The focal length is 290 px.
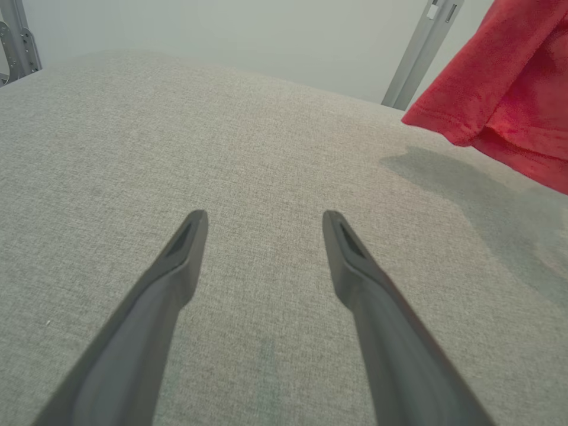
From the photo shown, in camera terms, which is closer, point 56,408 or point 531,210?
point 56,408

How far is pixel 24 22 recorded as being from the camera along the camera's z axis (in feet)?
2.176

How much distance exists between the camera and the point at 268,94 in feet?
1.163

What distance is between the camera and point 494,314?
197mm

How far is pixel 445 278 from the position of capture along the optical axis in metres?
0.207

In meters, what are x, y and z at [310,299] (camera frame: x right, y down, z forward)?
(0.016, 0.051, 0.174)

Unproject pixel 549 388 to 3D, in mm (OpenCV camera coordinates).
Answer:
(153, 102, 174)

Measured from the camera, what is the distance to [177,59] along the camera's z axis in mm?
398

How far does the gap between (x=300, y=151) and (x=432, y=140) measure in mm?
186

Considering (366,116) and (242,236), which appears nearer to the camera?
(242,236)

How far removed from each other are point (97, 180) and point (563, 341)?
330mm

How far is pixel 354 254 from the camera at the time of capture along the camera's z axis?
85 millimetres

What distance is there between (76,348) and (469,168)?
0.373m

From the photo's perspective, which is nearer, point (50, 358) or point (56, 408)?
point (56, 408)

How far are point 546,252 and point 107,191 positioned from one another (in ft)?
1.131

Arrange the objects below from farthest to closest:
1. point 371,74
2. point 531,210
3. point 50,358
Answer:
point 371,74 → point 531,210 → point 50,358

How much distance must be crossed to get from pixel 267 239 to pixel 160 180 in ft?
0.299

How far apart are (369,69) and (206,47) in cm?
40.0

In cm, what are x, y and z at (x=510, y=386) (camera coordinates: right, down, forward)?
(12.7, 9.7, 17.0)

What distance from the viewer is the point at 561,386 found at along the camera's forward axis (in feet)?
0.580

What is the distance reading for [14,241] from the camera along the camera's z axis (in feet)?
0.497

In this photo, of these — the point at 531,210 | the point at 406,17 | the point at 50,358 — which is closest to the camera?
the point at 50,358

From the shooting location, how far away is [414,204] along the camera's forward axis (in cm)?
25.3
